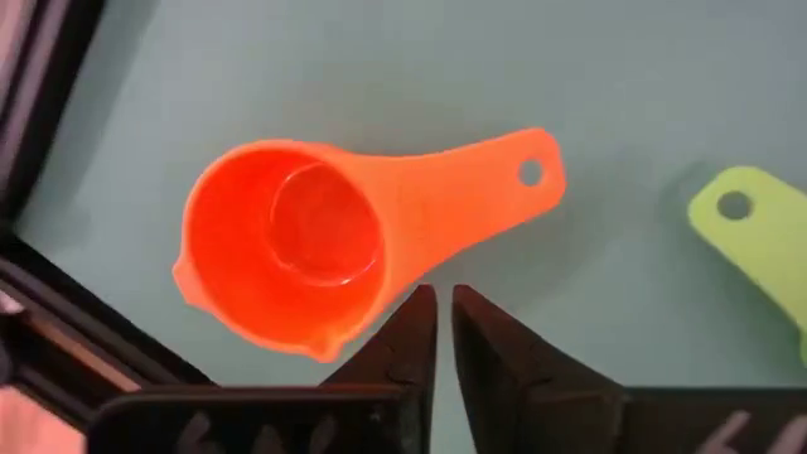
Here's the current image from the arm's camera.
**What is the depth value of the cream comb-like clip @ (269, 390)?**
I don't see a cream comb-like clip.

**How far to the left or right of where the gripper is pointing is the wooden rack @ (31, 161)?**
I can't see the wooden rack here.

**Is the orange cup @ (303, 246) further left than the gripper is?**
Yes.

